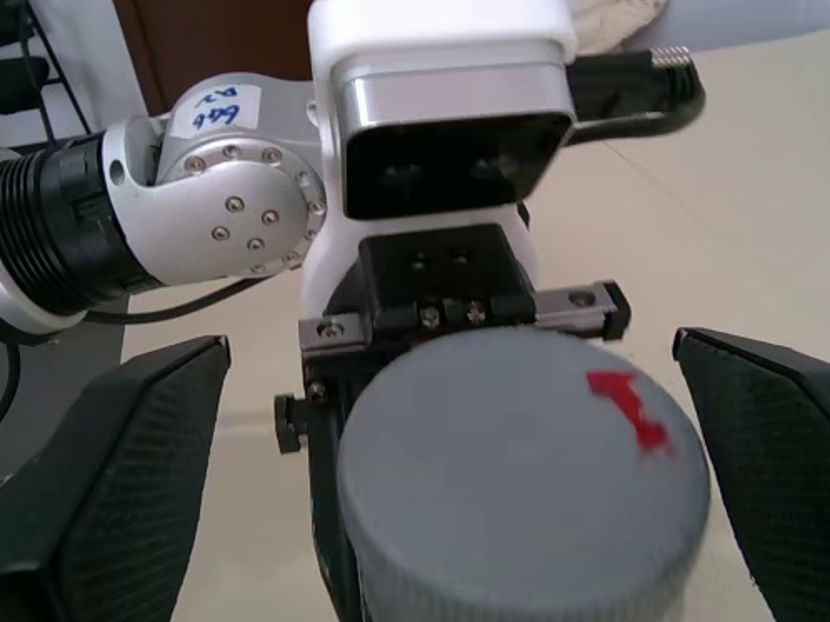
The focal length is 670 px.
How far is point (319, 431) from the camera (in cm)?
14.1
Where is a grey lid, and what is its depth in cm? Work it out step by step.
Pixel: (510, 511)
Endpoints: (344, 432), (697, 544)
Size in pixels = √((697 − 344)² + (544 − 432)²) = 370 px
True size ≈ 4.4 cm
Depth = focal length × true size ÷ size in pixels = 670 × 4.4 ÷ 370 = 8.0 cm
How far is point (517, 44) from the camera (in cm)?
11.0
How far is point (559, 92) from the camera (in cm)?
11.0
